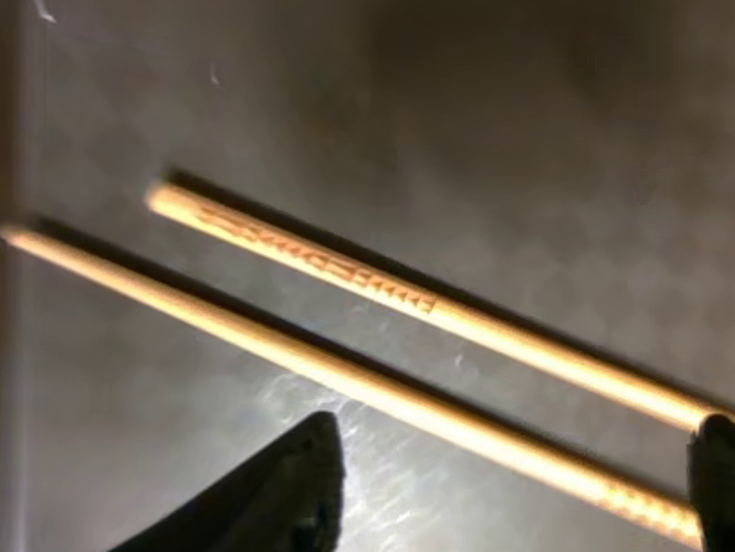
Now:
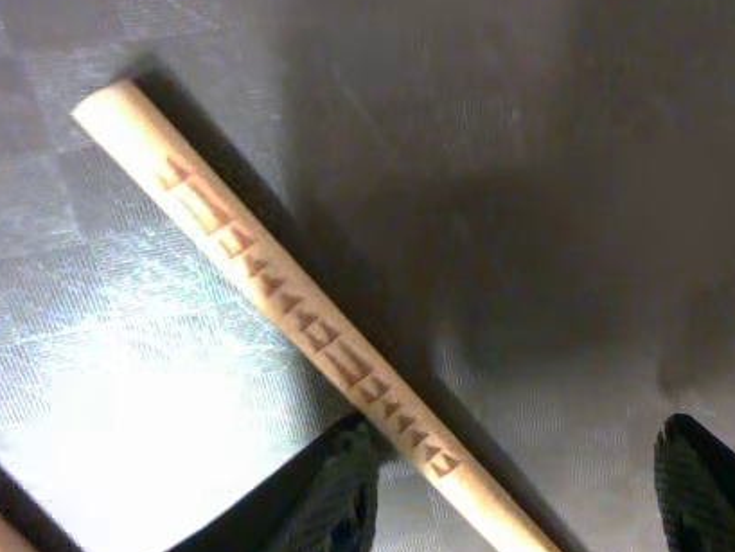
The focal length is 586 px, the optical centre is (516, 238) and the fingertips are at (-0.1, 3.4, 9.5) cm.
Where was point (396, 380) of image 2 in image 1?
[375, 270]
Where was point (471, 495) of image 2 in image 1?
[452, 316]
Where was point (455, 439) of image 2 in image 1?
[431, 292]
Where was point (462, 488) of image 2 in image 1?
[445, 315]
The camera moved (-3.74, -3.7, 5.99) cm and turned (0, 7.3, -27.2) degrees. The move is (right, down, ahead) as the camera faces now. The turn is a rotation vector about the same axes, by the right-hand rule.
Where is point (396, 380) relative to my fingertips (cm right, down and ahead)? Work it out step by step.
Match in image 1: (375, 270)
Lens distortion: small
Corrected for the turn = (375, 270) rotated by (0, -7.3, 27.2) degrees = (297, 183)
Disparity in y = 183 - 380 = -197 px
Pixels from centre = 183 - 238 = -55 px
Depth = (focal length * move down - pixels from centre * move ahead) / disparity = (586 * (-3.7) - (-55) * 5.99) / (-197) = (-2168.2 - (-329.45)) / (-197) = -1838.75 / (-197) = 9.3 cm
Right of the camera = (x - centre x) * depth / focal length = (396 - 516) * 9.3 / 586 = -1.9 cm
Down from the camera = (y - centre y) * depth / focal length = (380 - 238) * 9.3 / 586 = 2.3 cm
From the fingertips = (right, down, depth) - fingertips = (-1.9, 2.3, 9.3) - (-0.1, 3.4, 9.5) = (-1.8, -1.1, -0.2) cm
Would closing now pinch that exact spot? maybe
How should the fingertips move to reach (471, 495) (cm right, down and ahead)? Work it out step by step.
Match in image 1: (452, 316)
Lens distortion: small
Corrected for the turn = (452, 316) rotated by (0, -7.3, 27.2) degrees = (348, 261)
Disparity in y = 261 - 495 = -234 px
Pixels from centre = 261 - 238 = 23 px
Depth = (focal length * move down - pixels from centre * move ahead) / disparity = (586 * (-3.7) - 23 * 5.99) / (-234) = (-2168.2 - 137.77) / (-234) = -2305.97 / (-234) = 9.9 cm
Right of the camera = (x - centre x) * depth / focal length = (471 - 516) * 9.9 / 586 = -0.8 cm
Down from the camera = (y - centre y) * depth / focal length = (495 - 238) * 9.9 / 586 = 4.3 cm
From the fingertips = (right, down, depth) - fingertips = (-0.8, 4.3, 9.9) - (-0.1, 3.4, 9.5) = (-0.7, 0.9, 0.4) cm
Would closing now pinch that exact spot? maybe
